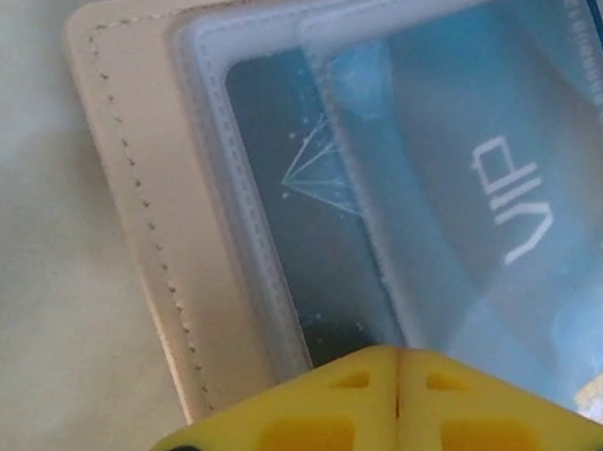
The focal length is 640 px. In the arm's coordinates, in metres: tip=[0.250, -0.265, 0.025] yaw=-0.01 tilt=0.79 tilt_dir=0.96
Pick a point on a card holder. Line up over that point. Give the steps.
Card holder: pixel (133, 225)
Where the gripper would land: (359, 370)
Error right in the image: about -0.036 m
Error up in the image: about 0.023 m
Image right, in the arm's axes = (cos(yaw), sin(yaw)) = (cos(-0.01), sin(-0.01)) = (1.000, -0.010)
Image up, in the arm's axes = (-sin(yaw), cos(yaw)) = (0.010, 1.000)
Move = error right * image right + error up * image up = -0.036 * (1.000, -0.010) + 0.023 * (0.010, 1.000) = (-0.036, 0.023) m
Target = tip + move = (0.250, -0.265) + (-0.036, 0.023) = (0.214, -0.242) m
Distance to move = sqrt((-0.036)^2 + 0.023^2) = 0.043 m
Lined up before the move (within 0.02 m)? 0.043 >= 0.02, so no
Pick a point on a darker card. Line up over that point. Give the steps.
Darker card: pixel (282, 194)
Where the gripper would land: (359, 370)
Error right in the image: about -0.016 m
Error up in the image: about 0.028 m
Image right, in the arm's axes = (cos(yaw), sin(yaw)) = (cos(-0.01), sin(-0.01)) = (1.000, -0.010)
Image up, in the arm's axes = (-sin(yaw), cos(yaw)) = (0.010, 1.000)
Move = error right * image right + error up * image up = -0.016 * (1.000, -0.010) + 0.028 * (0.010, 1.000) = (-0.016, 0.028) m
Target = tip + move = (0.250, -0.265) + (-0.016, 0.028) = (0.234, -0.237) m
Distance to move = sqrt((-0.016)^2 + 0.028^2) = 0.032 m
Lined up before the move (within 0.02 m)? 0.032 >= 0.02, so no
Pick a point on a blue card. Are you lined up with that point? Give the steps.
Blue card: pixel (516, 194)
Where the gripper would land: (359, 370)
Error right in the image: about 0.027 m
Error up in the image: about 0.029 m
Image right, in the arm's axes = (cos(yaw), sin(yaw)) = (cos(-0.01), sin(-0.01)) = (1.000, -0.010)
Image up, in the arm's axes = (-sin(yaw), cos(yaw)) = (0.010, 1.000)
Move = error right * image right + error up * image up = 0.027 * (1.000, -0.010) + 0.029 * (0.010, 1.000) = (0.027, 0.029) m
Target = tip + move = (0.250, -0.265) + (0.027, 0.029) = (0.277, -0.236) m
Distance to move = sqrt(0.027^2 + 0.029^2) = 0.040 m
Lined up (within 0.02 m)? 0.040 >= 0.02, so no
